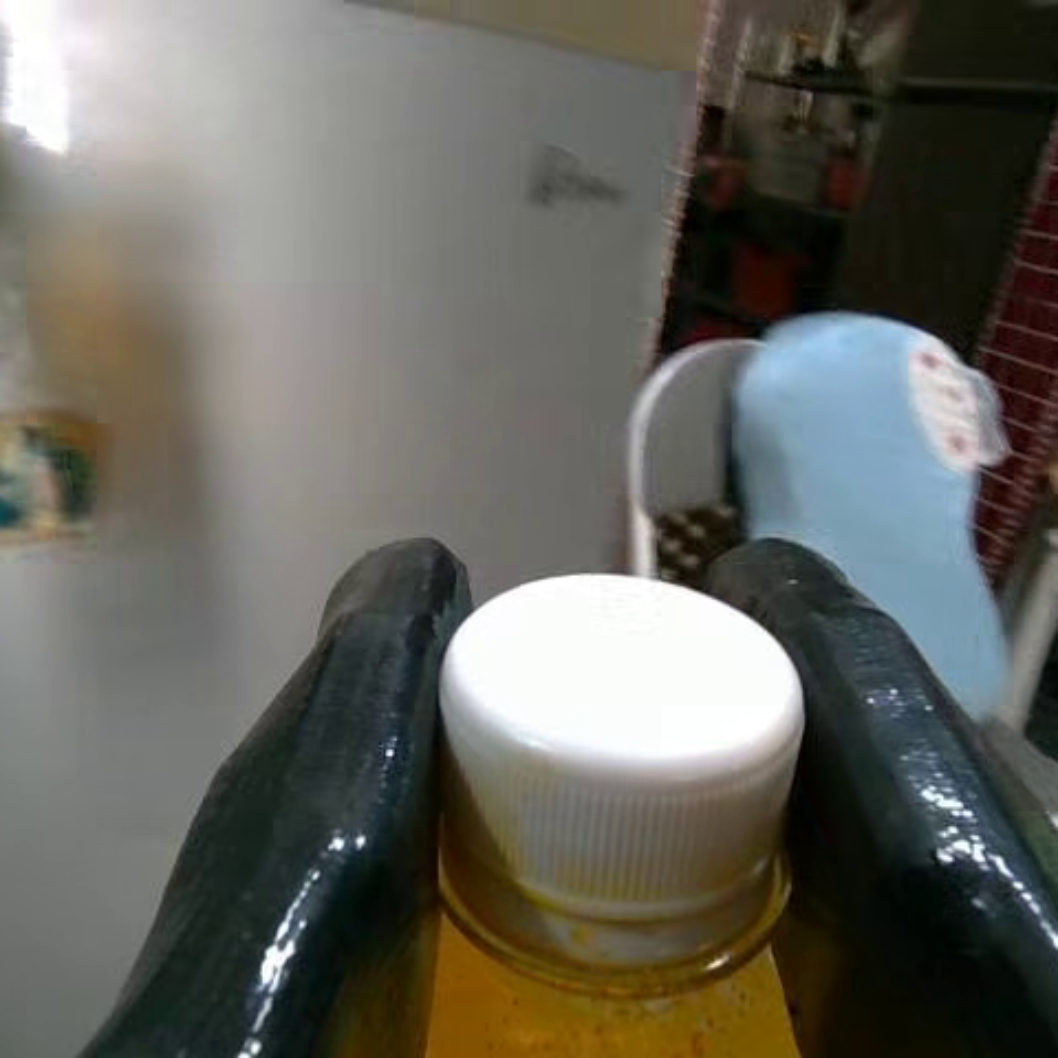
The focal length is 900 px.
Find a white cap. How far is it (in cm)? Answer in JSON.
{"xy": [624, 715], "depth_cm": 6.3}
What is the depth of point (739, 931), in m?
0.07
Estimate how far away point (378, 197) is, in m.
0.31
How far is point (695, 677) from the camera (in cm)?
6.7
